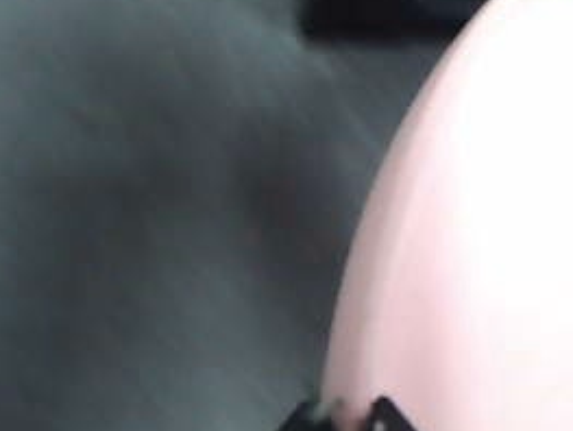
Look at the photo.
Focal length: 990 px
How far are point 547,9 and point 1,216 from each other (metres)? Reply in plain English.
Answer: roughly 0.216 m
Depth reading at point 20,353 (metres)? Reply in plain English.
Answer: It's about 0.316 m away.
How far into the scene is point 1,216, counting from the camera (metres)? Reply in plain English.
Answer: Maybe 0.328 m.
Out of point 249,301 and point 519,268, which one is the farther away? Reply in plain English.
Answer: I think point 249,301.
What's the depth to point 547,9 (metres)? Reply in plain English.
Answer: I'd estimate 0.164 m.
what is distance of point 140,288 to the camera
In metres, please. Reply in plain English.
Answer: Around 0.331 m.
